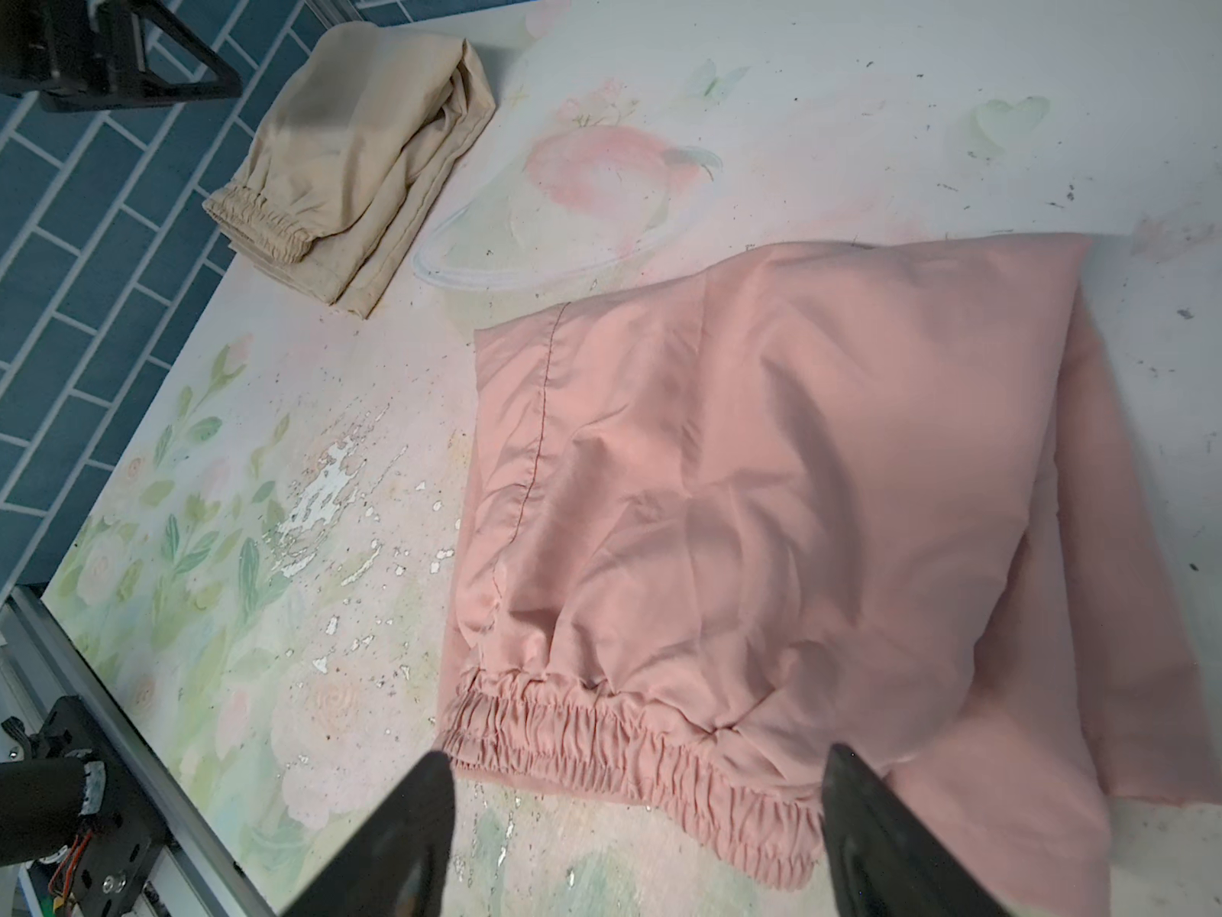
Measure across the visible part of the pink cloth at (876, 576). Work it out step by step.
True size ≈ 31.5 cm
Opposite edges: (456, 576), (1167, 576)
Apparent size = 1167 − 456 = 711 px
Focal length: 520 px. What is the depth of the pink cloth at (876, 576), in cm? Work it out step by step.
Distance = focal length × true size ÷ apparent size = 520 × 31.5 ÷ 711 = 23.0 cm
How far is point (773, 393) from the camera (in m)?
0.240
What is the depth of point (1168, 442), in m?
0.215
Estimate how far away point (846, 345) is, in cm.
23.4
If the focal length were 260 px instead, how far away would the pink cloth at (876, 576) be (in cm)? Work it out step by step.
Distance = focal length × true size ÷ apparent size = 260 × 31.5 ÷ 711 = 11.5 cm
